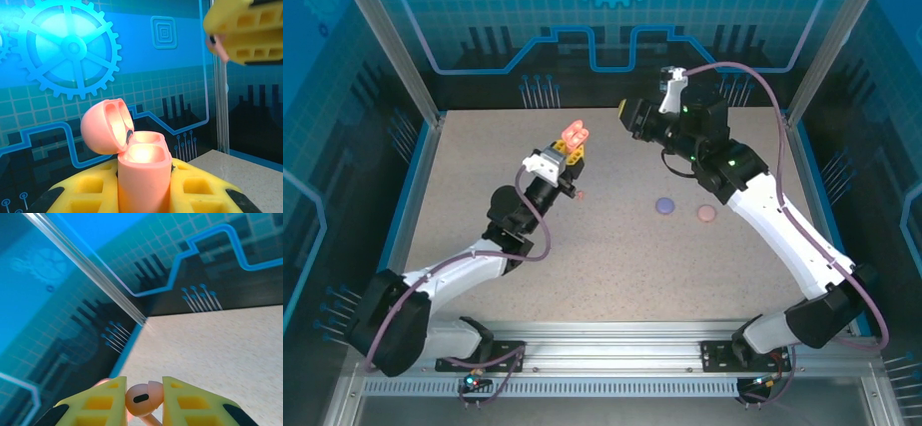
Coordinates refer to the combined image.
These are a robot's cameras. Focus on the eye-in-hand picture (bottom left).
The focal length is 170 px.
measured fingertip distance to the earbud seen at (141, 399) (inches): 0.5
